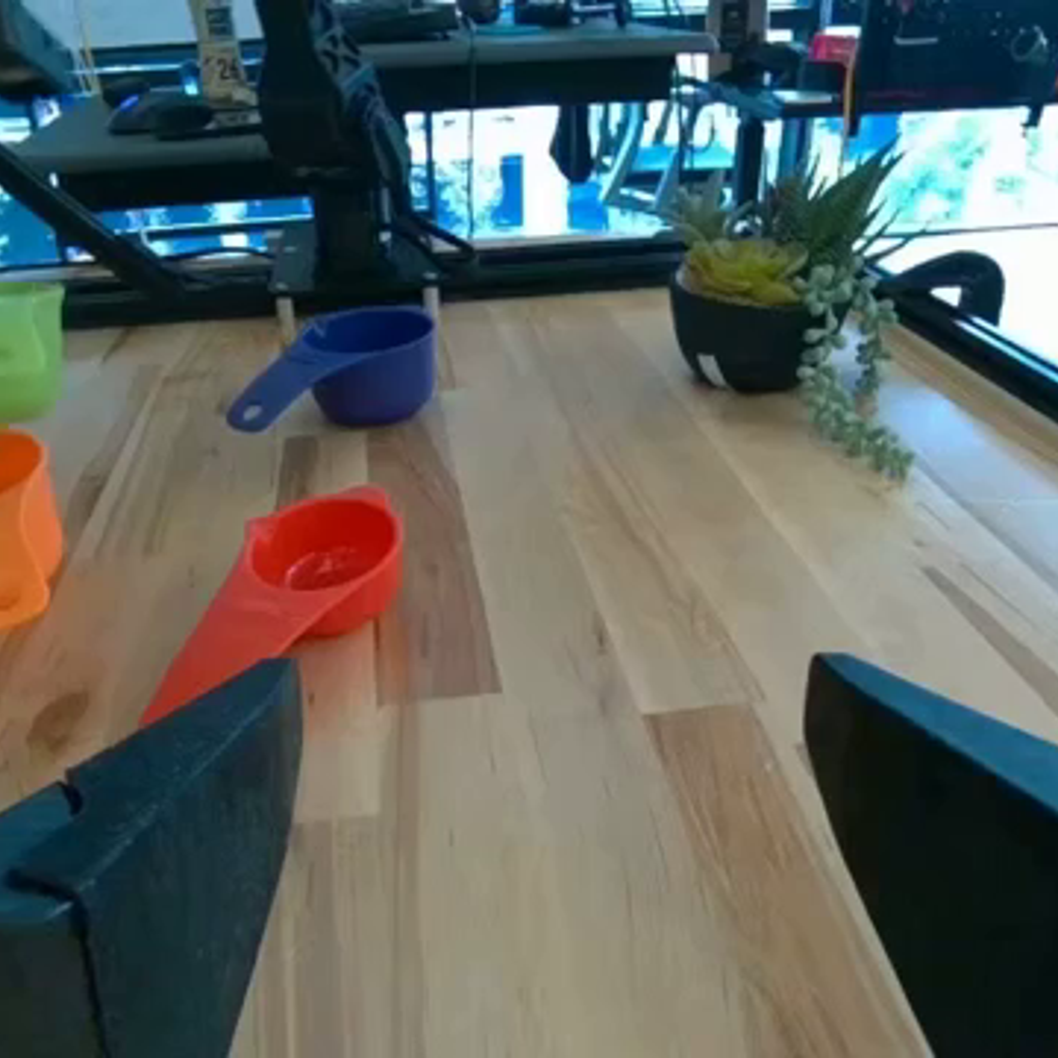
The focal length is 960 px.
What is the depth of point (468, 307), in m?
0.710
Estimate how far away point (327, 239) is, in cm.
69.4
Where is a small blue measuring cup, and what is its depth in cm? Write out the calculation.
Pixel: (360, 357)
Edge pixels: (263, 371), (434, 363)
Size in pixels = √((434 − 263)² + (371 − 363)²) = 171 px
Real size ≈ 9.2 cm
Depth = focal length × real size ÷ size in pixels = 960 × 9.2 ÷ 171 = 51.6 cm
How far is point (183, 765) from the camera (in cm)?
7.7
